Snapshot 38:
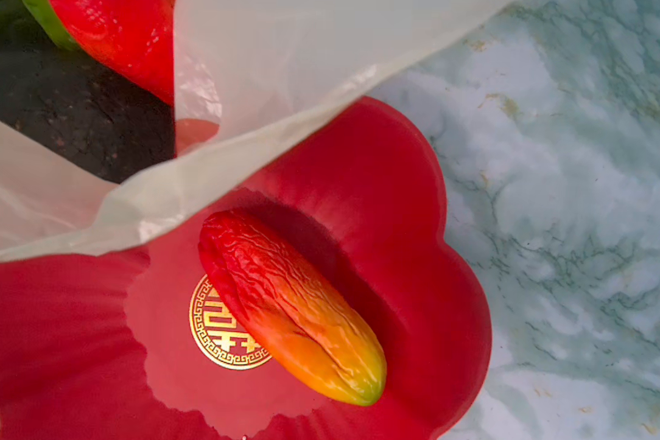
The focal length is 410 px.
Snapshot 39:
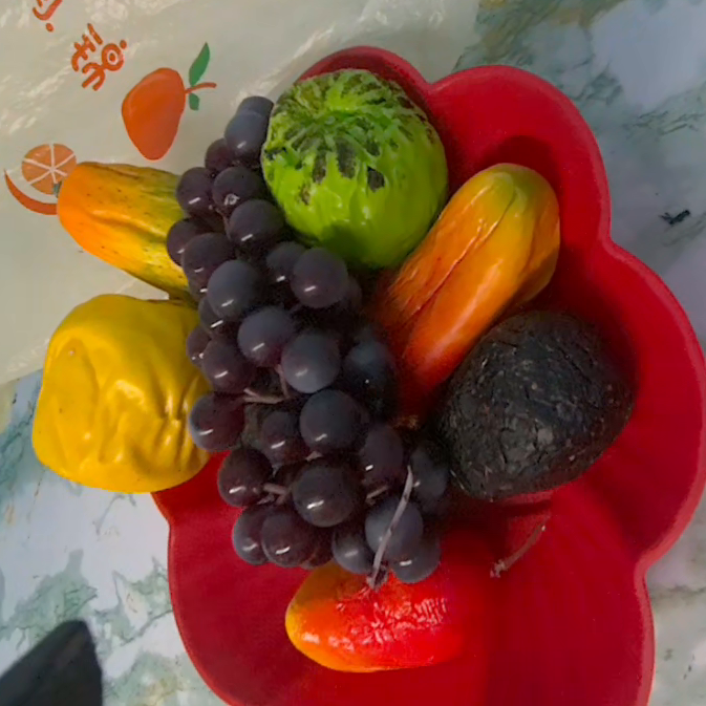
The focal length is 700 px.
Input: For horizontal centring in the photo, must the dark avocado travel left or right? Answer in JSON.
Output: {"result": "left"}
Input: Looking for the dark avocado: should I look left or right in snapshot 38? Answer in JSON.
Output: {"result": "left"}
